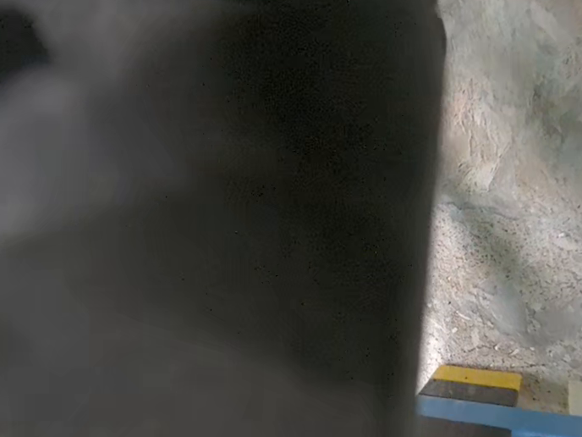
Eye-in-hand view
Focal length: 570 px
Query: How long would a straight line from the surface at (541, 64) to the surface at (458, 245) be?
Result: ~66 mm
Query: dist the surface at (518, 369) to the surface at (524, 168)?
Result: ~69 mm
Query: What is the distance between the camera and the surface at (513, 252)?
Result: ~204 mm
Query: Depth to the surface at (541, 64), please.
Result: ~206 mm
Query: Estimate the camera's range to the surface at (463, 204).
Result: ~212 mm
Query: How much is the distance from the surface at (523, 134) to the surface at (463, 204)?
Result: ~31 mm
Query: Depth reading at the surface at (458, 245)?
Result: ~212 mm
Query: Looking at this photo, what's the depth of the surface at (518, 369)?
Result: ~200 mm
